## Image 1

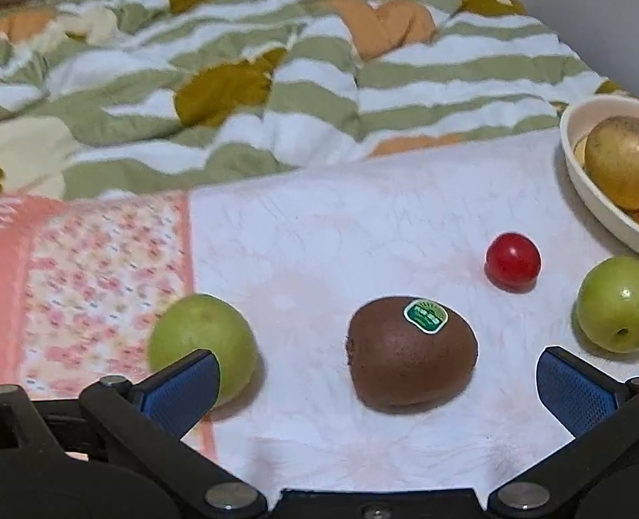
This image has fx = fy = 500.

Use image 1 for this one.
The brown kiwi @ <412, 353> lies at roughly 8 in from the camera.
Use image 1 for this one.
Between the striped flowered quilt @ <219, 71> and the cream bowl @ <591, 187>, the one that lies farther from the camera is the striped flowered quilt.
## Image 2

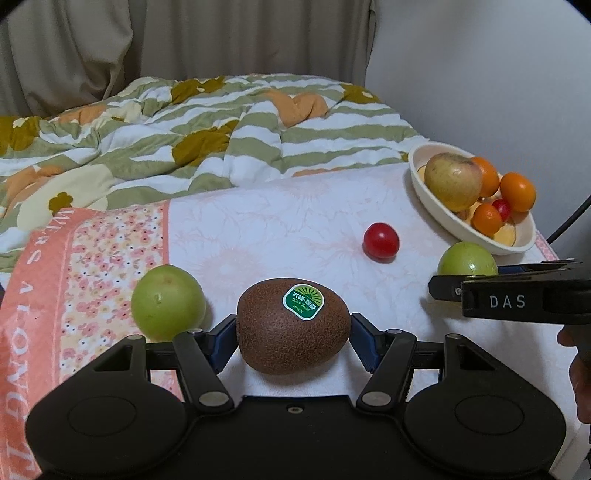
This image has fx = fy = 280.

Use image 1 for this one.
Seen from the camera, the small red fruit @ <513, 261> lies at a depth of 10 in.
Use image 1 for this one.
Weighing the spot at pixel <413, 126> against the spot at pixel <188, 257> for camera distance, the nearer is the spot at pixel <188, 257>.
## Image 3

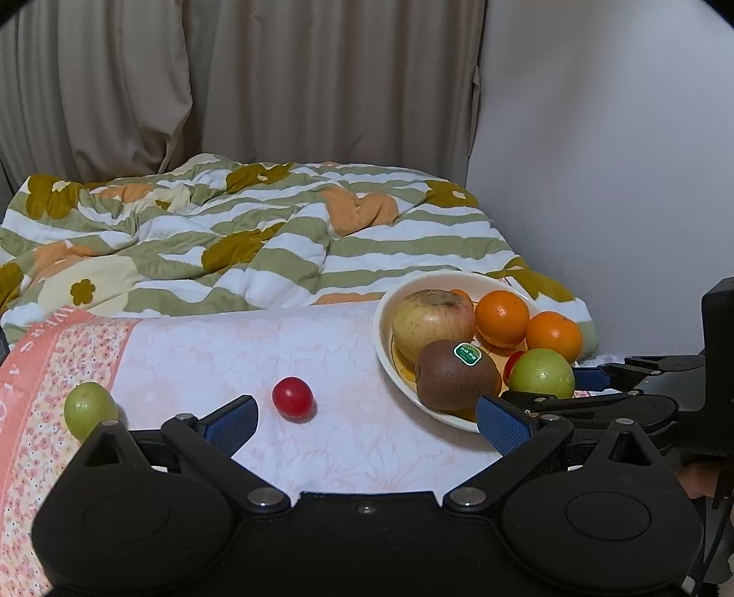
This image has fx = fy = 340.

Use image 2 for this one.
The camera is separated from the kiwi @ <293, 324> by 5 in.
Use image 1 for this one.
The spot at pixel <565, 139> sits 12 in from the camera.
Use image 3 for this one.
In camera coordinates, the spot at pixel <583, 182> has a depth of 28 in.
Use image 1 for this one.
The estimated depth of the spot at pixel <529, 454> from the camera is 8 in.
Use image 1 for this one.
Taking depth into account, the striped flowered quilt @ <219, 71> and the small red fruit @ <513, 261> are 23 in apart.
